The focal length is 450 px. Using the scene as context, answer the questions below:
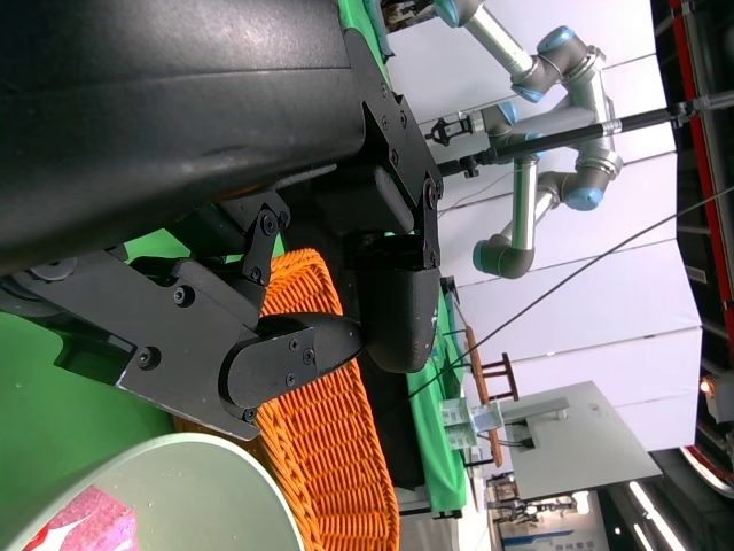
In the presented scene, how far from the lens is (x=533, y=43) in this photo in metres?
1.639

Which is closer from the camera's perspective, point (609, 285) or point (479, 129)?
point (479, 129)

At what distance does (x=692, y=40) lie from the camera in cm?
318.2

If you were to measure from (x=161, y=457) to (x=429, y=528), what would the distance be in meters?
0.911

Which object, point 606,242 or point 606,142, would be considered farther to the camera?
point 606,242

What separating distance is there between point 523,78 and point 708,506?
477.6 centimetres

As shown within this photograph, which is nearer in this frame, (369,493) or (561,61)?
(369,493)

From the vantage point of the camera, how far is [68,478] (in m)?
0.140

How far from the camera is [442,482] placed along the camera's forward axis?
0.889m

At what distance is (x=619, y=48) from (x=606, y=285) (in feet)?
2.989

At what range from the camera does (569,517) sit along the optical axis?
456.1cm

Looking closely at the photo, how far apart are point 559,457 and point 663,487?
4.430 meters

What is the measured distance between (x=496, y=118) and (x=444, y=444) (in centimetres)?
92.9

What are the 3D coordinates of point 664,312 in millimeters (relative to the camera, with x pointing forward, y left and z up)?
(1838, -1196, -148)

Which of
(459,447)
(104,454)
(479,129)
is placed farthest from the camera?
(479,129)

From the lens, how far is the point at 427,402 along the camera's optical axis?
89.4 cm

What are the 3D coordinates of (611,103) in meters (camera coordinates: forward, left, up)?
(1.497, -0.797, 0.580)

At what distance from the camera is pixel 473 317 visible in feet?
6.683

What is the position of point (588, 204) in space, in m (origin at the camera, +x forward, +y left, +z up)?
(1.519, -0.727, 0.244)

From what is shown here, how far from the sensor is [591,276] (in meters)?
1.901

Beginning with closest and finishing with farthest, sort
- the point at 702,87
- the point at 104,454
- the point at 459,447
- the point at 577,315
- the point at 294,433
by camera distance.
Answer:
the point at 104,454
the point at 294,433
the point at 459,447
the point at 577,315
the point at 702,87

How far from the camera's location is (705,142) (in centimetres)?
344.7

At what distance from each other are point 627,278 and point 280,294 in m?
1.850
